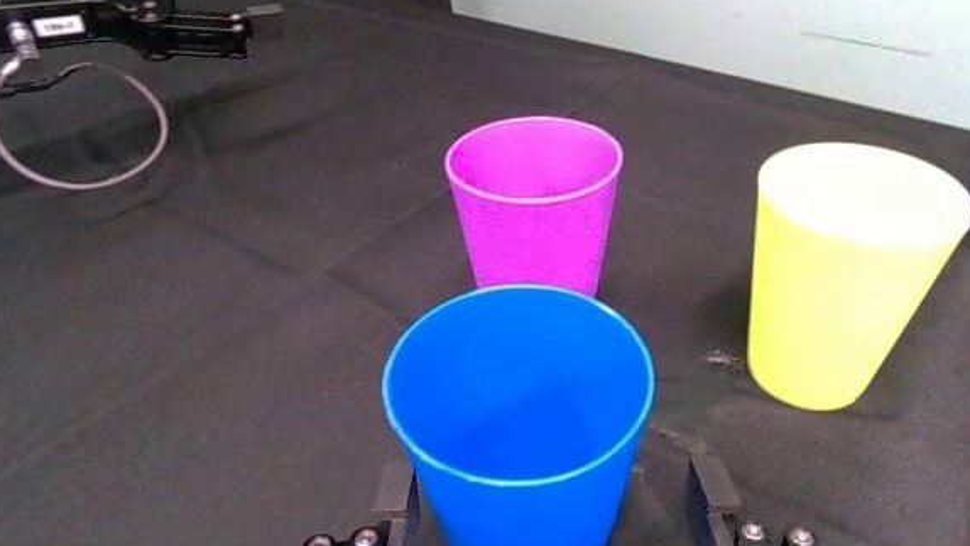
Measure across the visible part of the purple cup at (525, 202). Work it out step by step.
Real span ≈ 5.5 cm
Edge pixels: (454, 197), (612, 209)
Span in the image = √((612 - 454)² + (209 - 197)²) = 158 px
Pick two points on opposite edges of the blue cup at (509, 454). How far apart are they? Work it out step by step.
Real span ≈ 6.1 cm
Edge pixels: (426, 494), (653, 386)
Span in the image = √((653 - 426)² + (494 - 386)²) = 251 px
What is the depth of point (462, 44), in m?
0.575
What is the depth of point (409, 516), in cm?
16.1
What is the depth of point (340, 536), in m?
0.215
